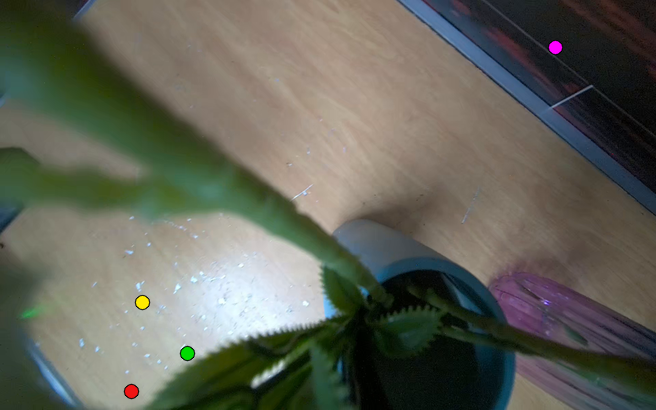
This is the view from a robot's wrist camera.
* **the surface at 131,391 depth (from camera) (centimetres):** 31.8
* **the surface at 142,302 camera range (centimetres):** 32.5
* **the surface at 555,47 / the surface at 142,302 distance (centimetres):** 60.6
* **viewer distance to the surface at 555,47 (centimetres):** 26.1
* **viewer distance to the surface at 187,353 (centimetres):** 31.6
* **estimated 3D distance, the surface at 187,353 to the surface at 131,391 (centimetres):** 9.3
